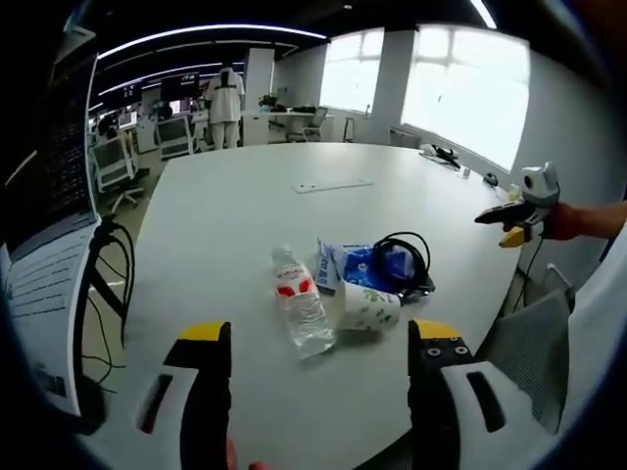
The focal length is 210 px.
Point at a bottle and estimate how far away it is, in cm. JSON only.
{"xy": [299, 301], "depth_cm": 24.1}
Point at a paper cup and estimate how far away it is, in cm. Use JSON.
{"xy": [368, 308], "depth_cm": 23.2}
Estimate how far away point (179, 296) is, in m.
0.264
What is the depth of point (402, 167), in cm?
97.7
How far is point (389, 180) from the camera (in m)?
0.774
